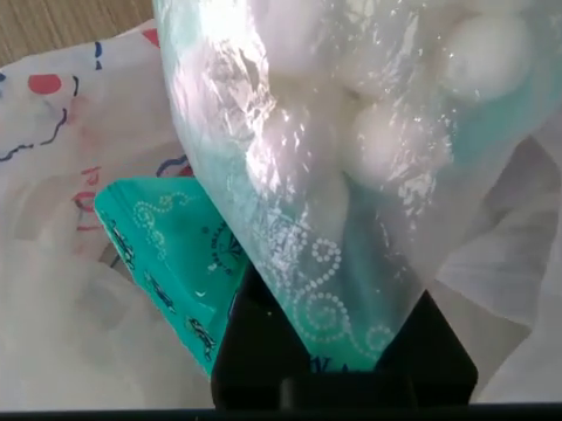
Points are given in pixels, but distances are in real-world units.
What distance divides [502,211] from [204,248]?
0.169 m

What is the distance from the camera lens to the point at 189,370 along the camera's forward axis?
0.185 metres

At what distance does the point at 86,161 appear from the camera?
0.175m

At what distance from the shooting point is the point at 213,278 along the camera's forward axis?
0.320ft

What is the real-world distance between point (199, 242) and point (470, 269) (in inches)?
6.48

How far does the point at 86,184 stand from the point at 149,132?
3.8 cm

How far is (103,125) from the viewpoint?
17.5 centimetres

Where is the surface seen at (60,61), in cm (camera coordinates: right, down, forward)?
(-9.0, -6.1, 15.6)

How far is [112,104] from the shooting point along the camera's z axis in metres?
0.173

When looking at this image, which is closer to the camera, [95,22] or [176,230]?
[176,230]

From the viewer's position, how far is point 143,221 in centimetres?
9.6

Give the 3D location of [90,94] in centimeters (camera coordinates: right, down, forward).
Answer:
(-8.3, -5.1, 16.8)

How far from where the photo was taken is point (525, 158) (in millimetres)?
192

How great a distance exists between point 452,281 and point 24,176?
213 millimetres

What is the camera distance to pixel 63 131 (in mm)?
168

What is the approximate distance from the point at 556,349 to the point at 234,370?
174 mm

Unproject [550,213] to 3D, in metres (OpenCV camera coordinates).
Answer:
(0.133, 0.001, 0.189)

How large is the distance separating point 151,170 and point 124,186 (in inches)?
3.80

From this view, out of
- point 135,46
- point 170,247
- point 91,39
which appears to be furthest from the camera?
point 91,39

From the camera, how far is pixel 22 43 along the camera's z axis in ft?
0.696

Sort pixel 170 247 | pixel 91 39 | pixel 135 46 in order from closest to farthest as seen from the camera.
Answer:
pixel 170 247 → pixel 135 46 → pixel 91 39

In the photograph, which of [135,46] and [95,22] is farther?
[95,22]
